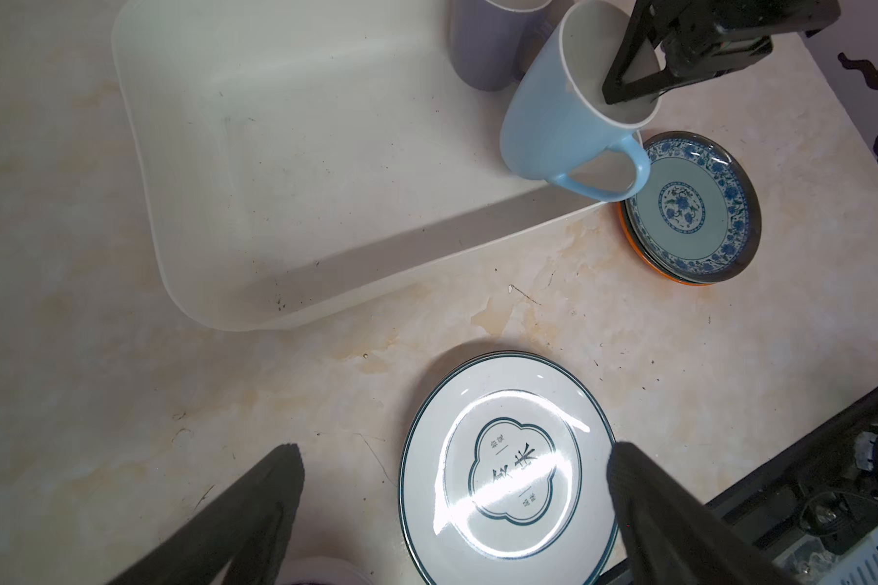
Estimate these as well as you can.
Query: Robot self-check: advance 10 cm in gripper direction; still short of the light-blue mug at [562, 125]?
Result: Yes.
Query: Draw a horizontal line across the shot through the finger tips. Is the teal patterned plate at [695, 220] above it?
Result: Yes.
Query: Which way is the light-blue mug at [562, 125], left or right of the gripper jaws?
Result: Right.
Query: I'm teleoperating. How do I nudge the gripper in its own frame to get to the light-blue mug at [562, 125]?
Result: 84 mm right, 77 mm up, 194 mm forward.
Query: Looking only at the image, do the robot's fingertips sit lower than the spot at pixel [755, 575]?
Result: No.
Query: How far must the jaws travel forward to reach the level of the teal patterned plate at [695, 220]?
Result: 265 mm.
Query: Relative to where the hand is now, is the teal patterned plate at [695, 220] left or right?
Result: Right.
